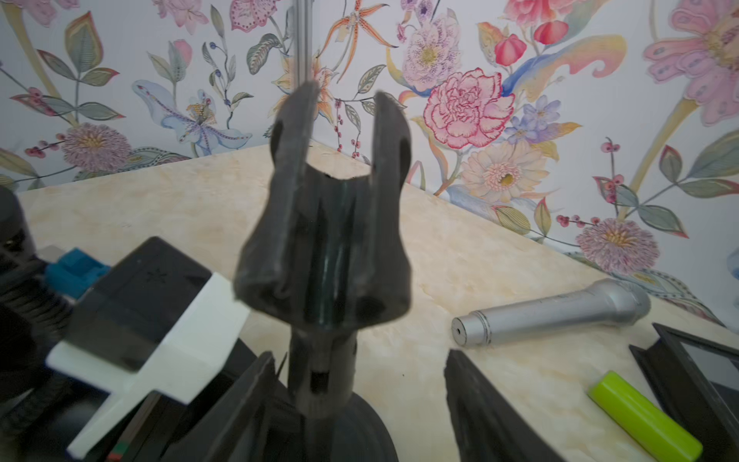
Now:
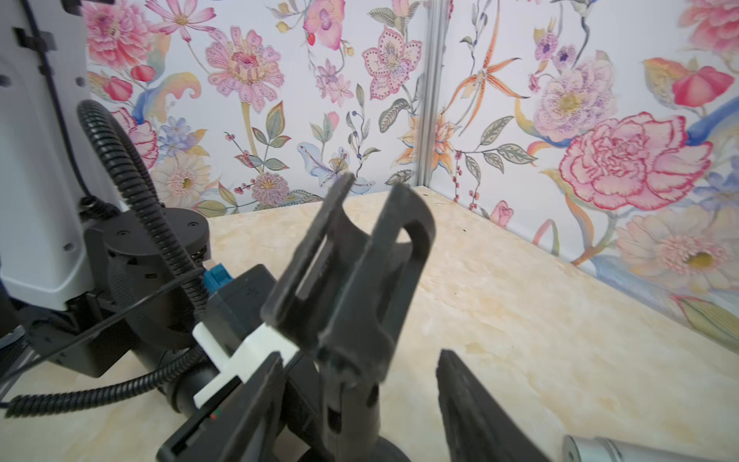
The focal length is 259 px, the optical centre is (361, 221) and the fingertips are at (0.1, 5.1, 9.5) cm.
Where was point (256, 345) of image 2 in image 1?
[185, 342]
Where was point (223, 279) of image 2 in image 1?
[88, 270]
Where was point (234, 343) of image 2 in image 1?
[142, 351]
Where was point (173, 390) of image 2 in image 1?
[17, 454]
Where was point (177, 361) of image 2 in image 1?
[14, 413]
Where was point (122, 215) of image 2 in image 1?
out of view
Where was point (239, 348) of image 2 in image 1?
[153, 354]
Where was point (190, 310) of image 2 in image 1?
[19, 333]
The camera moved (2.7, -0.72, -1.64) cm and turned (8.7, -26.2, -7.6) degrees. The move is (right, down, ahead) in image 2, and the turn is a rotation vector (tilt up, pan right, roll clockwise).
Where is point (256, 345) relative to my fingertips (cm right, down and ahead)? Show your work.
In image 1: (185, 342)
Lens distortion: small
Without the rotation = (185, 342) rotated by (-8.7, 26.2, 7.6) degrees = (304, 351)
Parallax in x = 304 - 256 = 48 px
Pixels from centre = 304 - 361 = -57 px
Depth = (focal length * move right - pixels from centre * move ahead) / parallax = (259 * 2.7 - (-57) * (-1.64)) / 48 = (699.3 - 93.48) / 48 = 605.82 / 48 = 12.6 cm
Right of the camera: about -5.1 cm
Down from the camera: about 5.6 cm
Offset = (right, down, depth) - fingertips = (-5.1, 5.6, 12.6) - (0.1, 5.1, 9.5) = (-5.2, 0.5, 3.1) cm
Would the fingertips close on that exact spot? no
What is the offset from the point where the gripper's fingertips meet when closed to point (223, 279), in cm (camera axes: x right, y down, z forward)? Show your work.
In image 1: (88, 270)
Lens distortion: small
Without the rotation = (88, 270) rotated by (-8.7, 26.2, 7.6) degrees = (257, 272)
Parallax in x = 257 - 223 = 34 px
Pixels from centre = 257 - 361 = -104 px
Depth = (focal length * move right - pixels from centre * move ahead) / parallax = (259 * 2.7 - (-104) * (-1.64)) / 34 = (699.3 - 170.56) / 34 = 528.74 / 34 = 15.6 cm
Right of the camera: about -8.4 cm
Down from the camera: about 3.2 cm
Offset = (right, down, depth) - fingertips = (-8.4, 3.2, 15.6) - (0.1, 5.1, 9.5) = (-8.5, -1.9, 6.1) cm
Would the fingertips close on that exact spot? no
